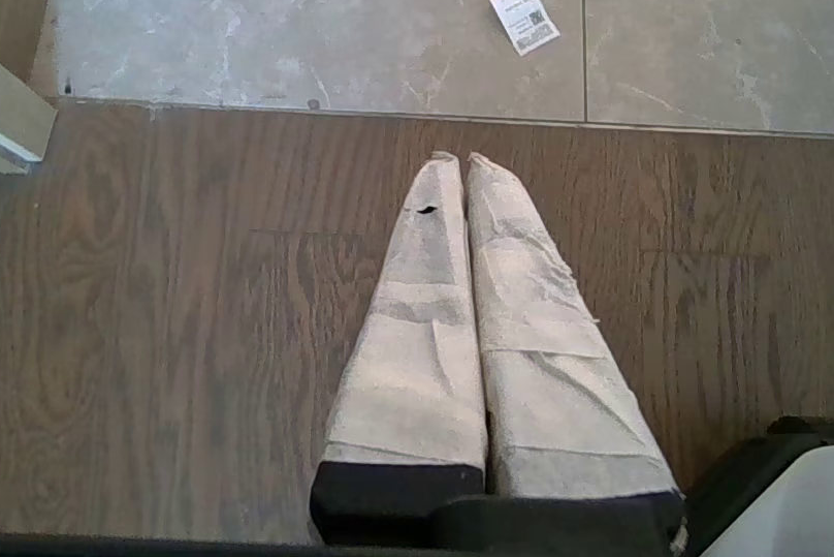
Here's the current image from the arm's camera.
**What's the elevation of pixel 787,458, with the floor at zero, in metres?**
0.241

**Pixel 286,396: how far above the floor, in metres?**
0.000

